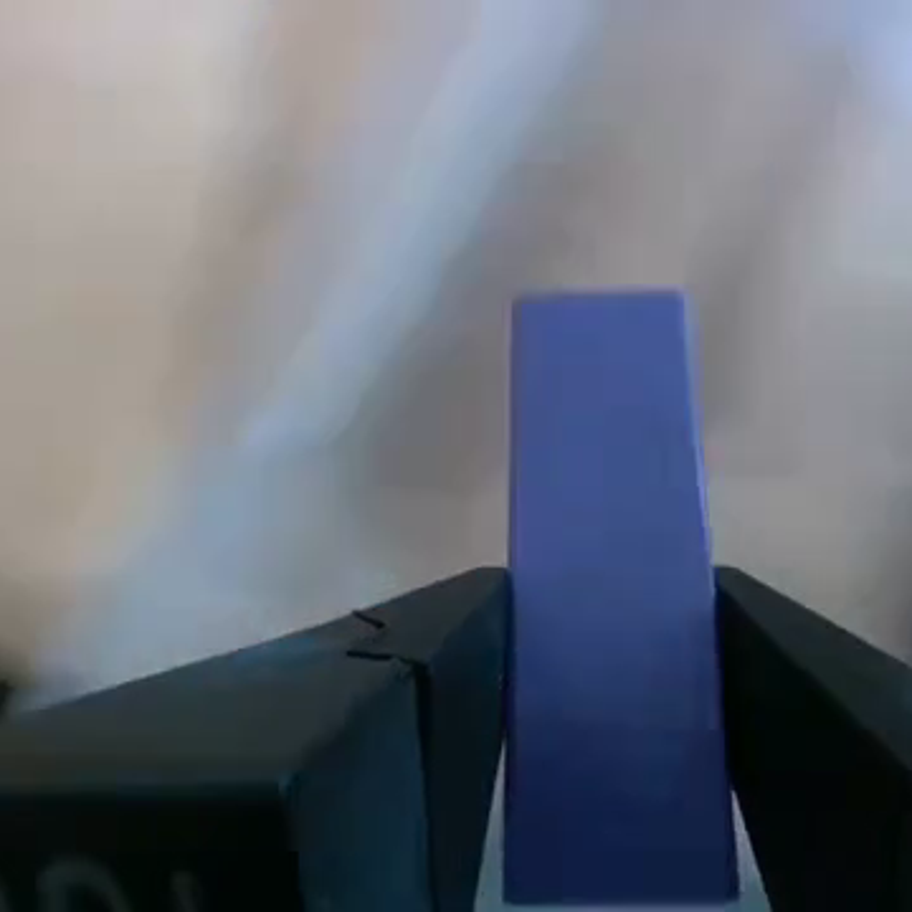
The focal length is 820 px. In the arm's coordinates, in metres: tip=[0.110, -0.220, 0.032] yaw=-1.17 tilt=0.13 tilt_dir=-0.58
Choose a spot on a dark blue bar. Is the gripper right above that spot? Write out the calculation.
Dark blue bar: at (604, 596)
Where the gripper would land: (605, 607)
Error right in the image ≈ -0.003 m
Error up in the image ≈ 0.008 m
Image right, in the arm's axes = (cos(yaw), sin(yaw)) = (cos(-1.17), sin(-1.17)) = (0.390, -0.921)
Image up, in the arm's axes = (-sin(yaw), cos(yaw)) = (0.921, 0.390)
Move = error right * image right + error up * image up = -0.003 * (0.390, -0.921) + 0.008 * (0.921, 0.390) = (0.006, 0.006) m
Goal = tip + move = (0.110, -0.220) + (0.006, 0.006) = (0.116, -0.214) m
Distance to move = sqrt(0.006^2 + 0.006^2) = 0.008 m
Lined up (within 0.02 m)? 0.008 < 0.02, so yes
